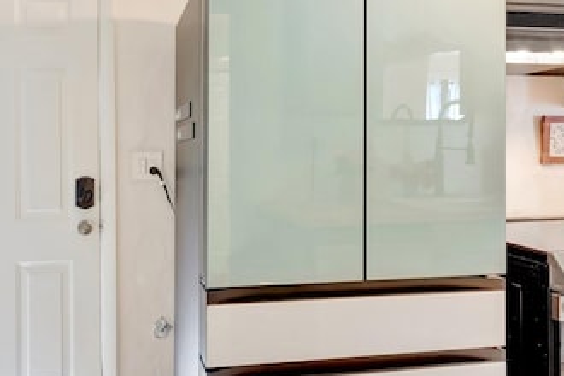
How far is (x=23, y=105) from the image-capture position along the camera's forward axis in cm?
187

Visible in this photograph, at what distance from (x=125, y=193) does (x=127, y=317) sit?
1.70 feet

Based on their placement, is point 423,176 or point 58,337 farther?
point 58,337

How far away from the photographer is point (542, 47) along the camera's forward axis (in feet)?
7.14

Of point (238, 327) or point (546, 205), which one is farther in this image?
point (546, 205)

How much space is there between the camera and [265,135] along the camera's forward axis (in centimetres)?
140

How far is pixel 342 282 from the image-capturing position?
1.54 meters

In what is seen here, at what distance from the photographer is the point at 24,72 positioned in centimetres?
186

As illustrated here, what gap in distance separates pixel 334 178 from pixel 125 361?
1.27 meters

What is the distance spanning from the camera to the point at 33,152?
1.90 meters

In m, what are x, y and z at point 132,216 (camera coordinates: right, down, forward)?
(-0.64, 0.12, 2.07)

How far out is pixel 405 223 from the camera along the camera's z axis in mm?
1577

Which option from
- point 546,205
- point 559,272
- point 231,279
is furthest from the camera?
point 546,205

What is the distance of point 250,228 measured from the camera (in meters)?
1.41

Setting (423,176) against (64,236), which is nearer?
(423,176)

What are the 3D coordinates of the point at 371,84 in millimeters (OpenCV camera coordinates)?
(253, -307, 1494)

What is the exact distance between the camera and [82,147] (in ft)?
6.46

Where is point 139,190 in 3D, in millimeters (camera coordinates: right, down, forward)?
(-611, 9, 2072)

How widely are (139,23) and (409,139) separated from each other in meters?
1.20

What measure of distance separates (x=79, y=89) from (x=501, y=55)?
5.04 feet

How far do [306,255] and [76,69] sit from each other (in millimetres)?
1221

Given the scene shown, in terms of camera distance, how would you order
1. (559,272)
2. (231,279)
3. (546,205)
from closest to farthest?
(231,279)
(559,272)
(546,205)

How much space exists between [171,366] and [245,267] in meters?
0.99
